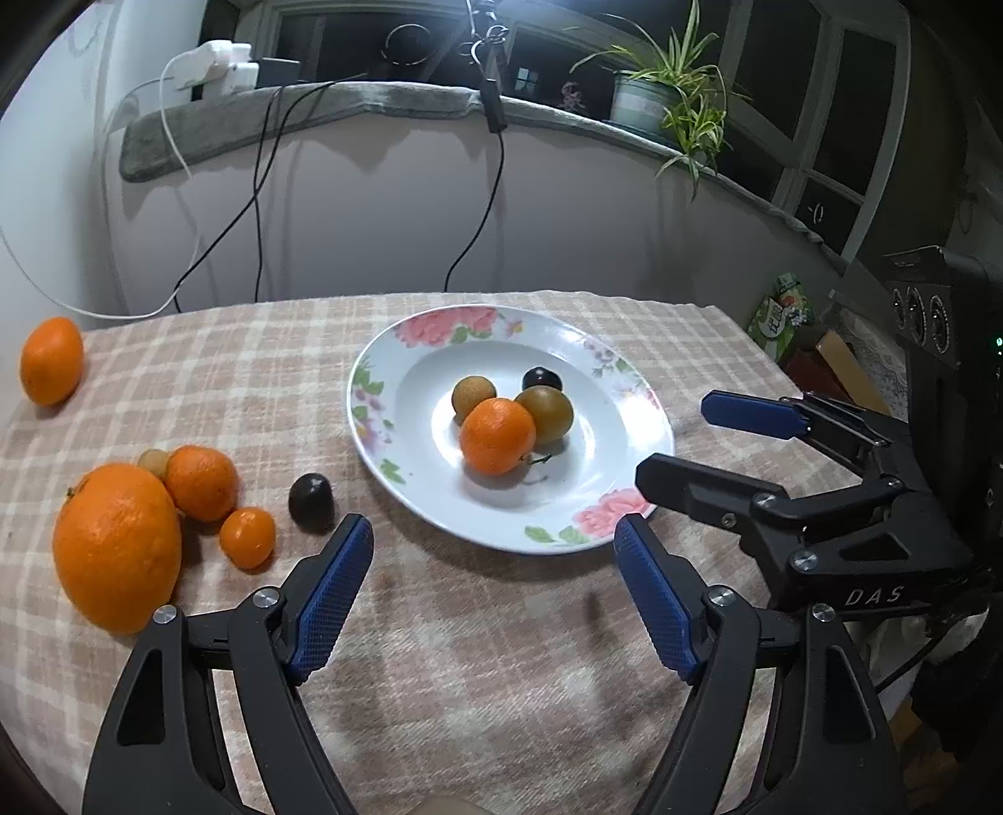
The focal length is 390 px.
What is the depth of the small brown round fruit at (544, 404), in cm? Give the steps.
Real span ≈ 3.1 cm
Endpoints: (535, 386), (561, 437)
Apparent span = sqrt((561 - 535)^2 + (437 - 386)^2) = 57 px
Depth = focal length * real span / apparent span = 390 * 3.1 / 57 = 21.2 cm
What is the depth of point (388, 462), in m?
0.162
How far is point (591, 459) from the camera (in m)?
0.215
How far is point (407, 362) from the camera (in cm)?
22.3
